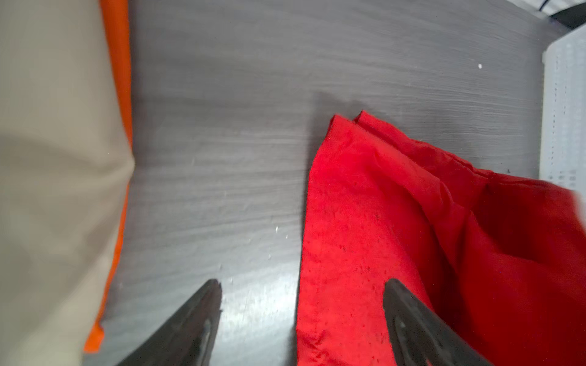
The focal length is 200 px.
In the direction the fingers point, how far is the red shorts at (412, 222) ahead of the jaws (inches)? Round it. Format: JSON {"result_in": 5}
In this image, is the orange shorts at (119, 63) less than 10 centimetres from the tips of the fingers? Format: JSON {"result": false}
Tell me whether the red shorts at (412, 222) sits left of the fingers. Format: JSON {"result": false}
